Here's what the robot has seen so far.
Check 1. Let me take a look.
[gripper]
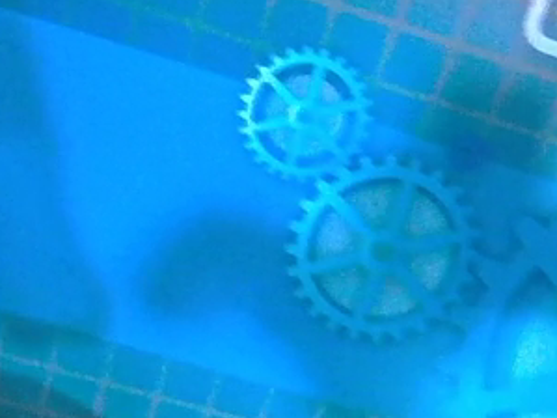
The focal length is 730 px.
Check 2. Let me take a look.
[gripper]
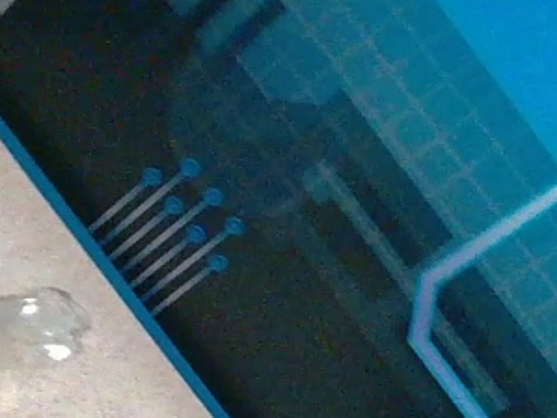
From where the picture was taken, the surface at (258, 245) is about 72.8 centimeters away.
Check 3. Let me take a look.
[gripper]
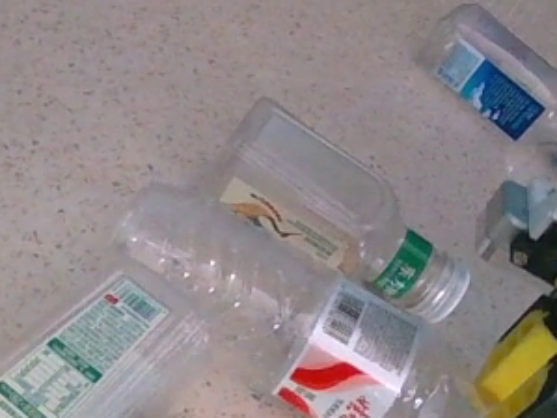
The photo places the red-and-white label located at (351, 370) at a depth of 33.2 centimeters.
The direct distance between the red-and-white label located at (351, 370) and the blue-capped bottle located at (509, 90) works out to 34.0 centimeters.
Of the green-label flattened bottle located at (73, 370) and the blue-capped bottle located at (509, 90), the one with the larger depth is the blue-capped bottle.
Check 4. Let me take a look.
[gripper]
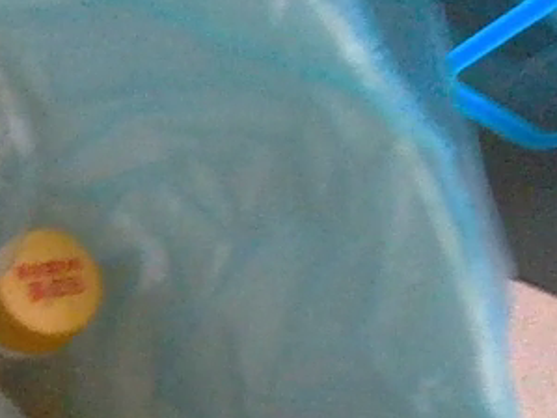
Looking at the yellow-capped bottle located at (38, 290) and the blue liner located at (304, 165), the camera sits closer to the blue liner.
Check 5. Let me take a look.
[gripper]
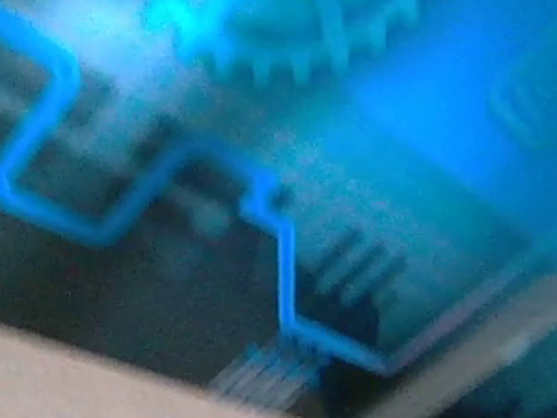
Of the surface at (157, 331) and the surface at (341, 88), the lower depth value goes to the surface at (341, 88).
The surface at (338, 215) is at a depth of 76.5 centimeters.
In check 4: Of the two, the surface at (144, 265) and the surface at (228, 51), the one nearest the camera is the surface at (228, 51).
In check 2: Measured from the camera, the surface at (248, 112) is 71.1 centimeters away.
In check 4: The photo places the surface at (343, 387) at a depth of 15.3 centimeters.
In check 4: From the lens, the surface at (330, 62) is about 14.4 centimeters away.
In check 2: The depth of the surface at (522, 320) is 67.3 centimeters.
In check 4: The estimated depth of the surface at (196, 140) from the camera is 16.1 centimeters.
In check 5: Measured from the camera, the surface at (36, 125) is 59.6 centimeters away.
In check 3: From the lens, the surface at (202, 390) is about 36.1 centimeters away.
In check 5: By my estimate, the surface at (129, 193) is 66.6 centimeters from the camera.
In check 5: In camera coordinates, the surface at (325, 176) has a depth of 72.6 centimeters.
